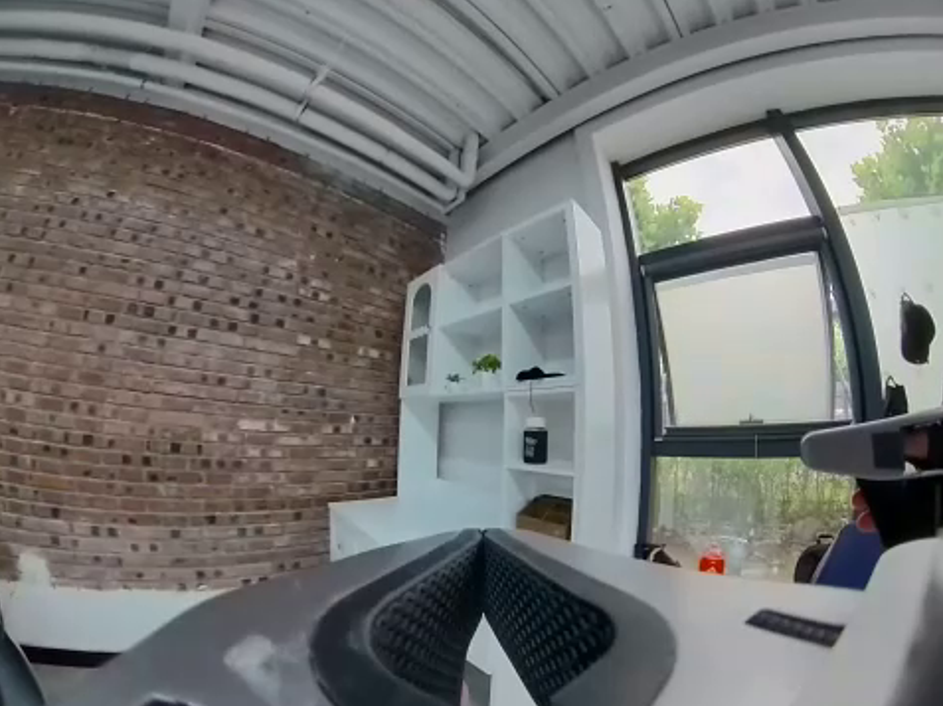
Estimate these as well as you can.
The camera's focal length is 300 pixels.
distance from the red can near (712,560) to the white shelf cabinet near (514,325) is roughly 121.6 centimetres
